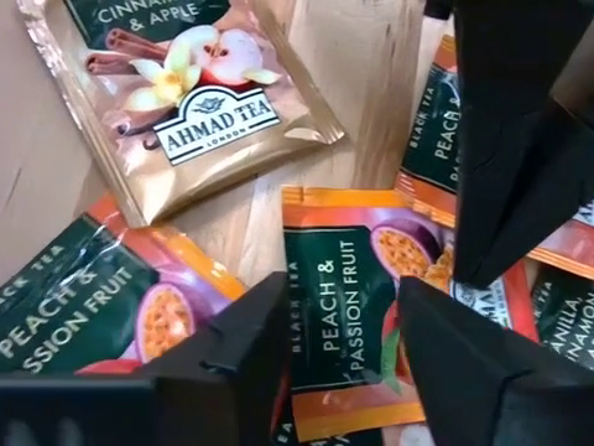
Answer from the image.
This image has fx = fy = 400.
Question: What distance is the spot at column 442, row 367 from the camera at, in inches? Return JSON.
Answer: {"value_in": 3.0}

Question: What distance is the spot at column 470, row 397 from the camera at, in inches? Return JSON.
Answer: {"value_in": 2.6}

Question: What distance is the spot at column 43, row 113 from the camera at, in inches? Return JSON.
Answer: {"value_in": 3.9}

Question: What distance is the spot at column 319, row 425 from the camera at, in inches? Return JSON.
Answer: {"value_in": 3.8}

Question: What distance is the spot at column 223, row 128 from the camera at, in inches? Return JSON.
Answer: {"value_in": 4.1}

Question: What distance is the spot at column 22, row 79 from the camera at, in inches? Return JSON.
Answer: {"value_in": 3.9}

